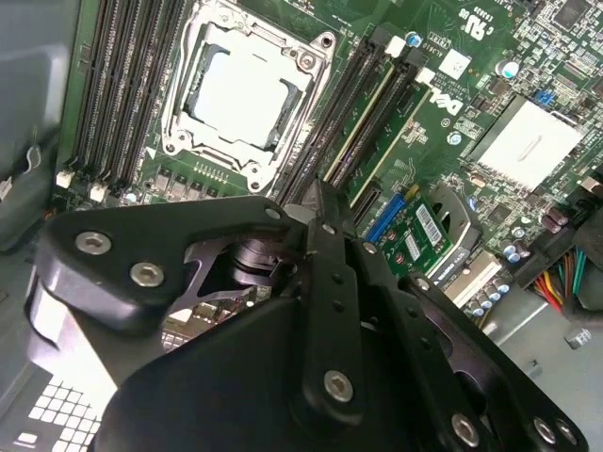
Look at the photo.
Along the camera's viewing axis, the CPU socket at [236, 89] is 20 centimetres out.
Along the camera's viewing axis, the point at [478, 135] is 22 centimetres out.
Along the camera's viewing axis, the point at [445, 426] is 6 centimetres out.
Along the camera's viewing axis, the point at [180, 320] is 27 centimetres out.
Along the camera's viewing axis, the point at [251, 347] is 7 centimetres out.
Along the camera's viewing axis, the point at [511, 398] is 9 centimetres out.
